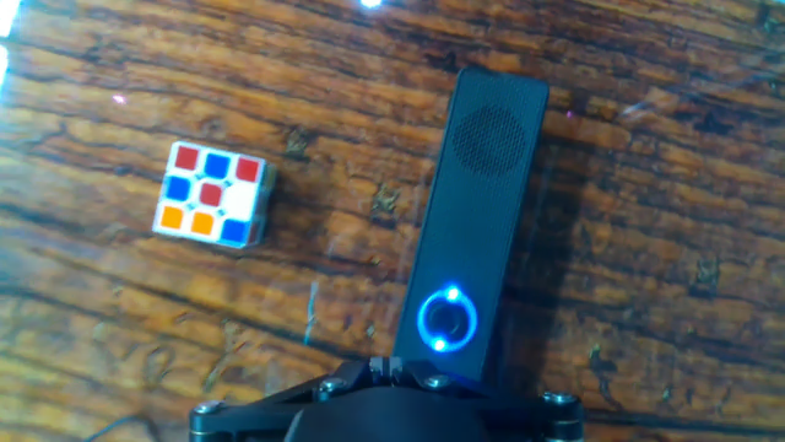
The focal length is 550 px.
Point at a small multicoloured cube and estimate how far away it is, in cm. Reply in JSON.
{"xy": [218, 182], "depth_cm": 34.4}
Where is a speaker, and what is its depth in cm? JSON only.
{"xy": [499, 100], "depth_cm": 34.9}
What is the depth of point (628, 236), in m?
0.415
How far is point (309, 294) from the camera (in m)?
0.403
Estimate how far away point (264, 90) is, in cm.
40.0
